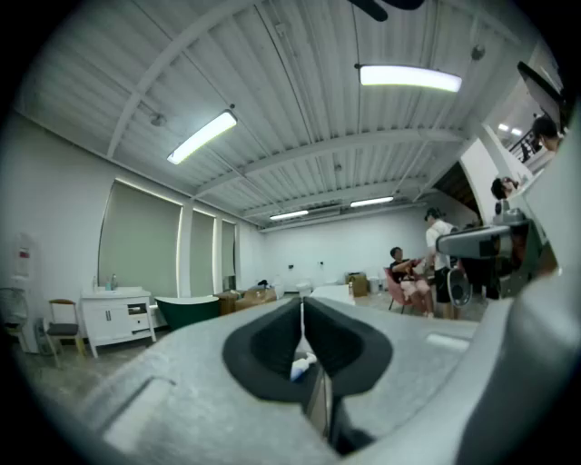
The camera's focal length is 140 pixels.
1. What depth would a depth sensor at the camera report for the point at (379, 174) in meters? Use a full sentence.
The camera's distance to the point at (379, 174) comes out to 2.74 m.
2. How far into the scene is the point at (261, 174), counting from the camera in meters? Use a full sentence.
The photo places the point at (261, 174) at a depth of 2.50 m.
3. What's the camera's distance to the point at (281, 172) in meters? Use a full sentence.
Relative to the camera, the point at (281, 172) sits at a depth of 2.49 m.
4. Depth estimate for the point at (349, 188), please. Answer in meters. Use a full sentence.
The camera sees the point at (349, 188) at a depth of 3.19 m.
